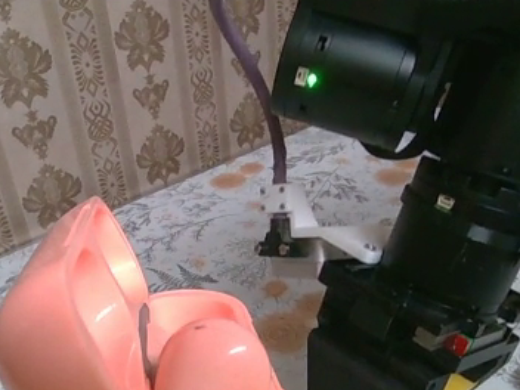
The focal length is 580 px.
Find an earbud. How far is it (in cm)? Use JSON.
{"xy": [213, 373], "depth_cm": 7.0}
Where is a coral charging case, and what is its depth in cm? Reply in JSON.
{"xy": [71, 358], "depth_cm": 6.0}
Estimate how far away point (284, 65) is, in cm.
23.8
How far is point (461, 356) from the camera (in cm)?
23.4
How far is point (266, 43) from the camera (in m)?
0.721
